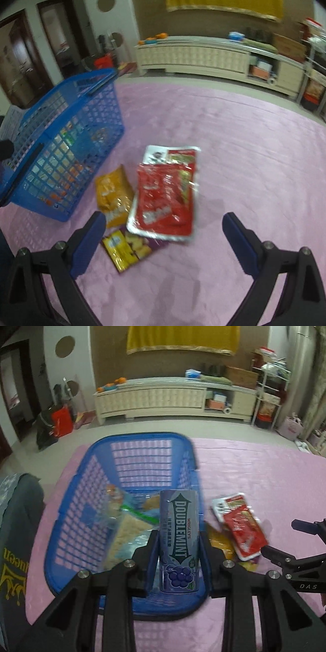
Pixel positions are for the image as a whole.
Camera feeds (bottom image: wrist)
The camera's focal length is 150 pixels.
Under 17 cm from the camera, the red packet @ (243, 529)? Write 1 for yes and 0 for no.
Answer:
0
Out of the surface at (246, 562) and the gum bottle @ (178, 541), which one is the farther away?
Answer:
The surface at (246, 562).
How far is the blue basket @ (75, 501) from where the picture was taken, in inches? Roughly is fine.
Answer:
~7 in.
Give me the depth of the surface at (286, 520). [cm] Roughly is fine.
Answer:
~25 cm.
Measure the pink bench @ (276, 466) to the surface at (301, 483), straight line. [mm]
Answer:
~98 mm.
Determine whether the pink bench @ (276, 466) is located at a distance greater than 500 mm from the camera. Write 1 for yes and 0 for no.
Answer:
0
